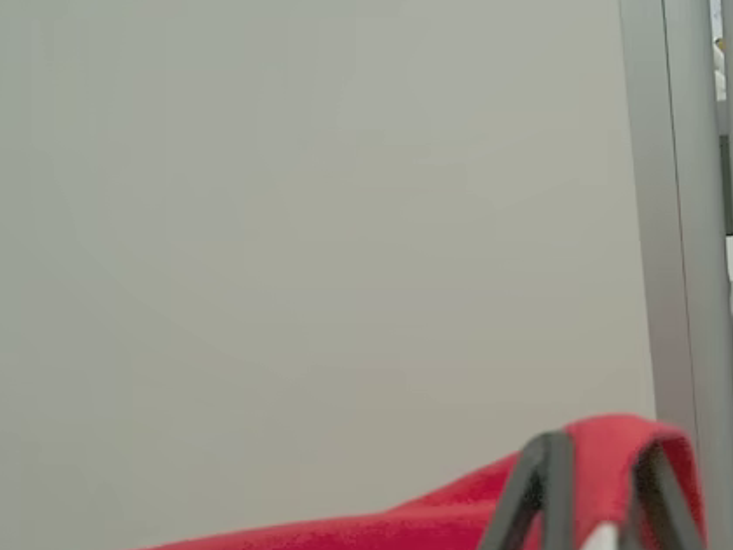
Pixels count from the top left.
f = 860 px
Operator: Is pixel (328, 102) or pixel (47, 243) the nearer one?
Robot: pixel (328, 102)
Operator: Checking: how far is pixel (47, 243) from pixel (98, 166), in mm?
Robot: 60
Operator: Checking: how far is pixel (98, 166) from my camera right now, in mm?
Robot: 507
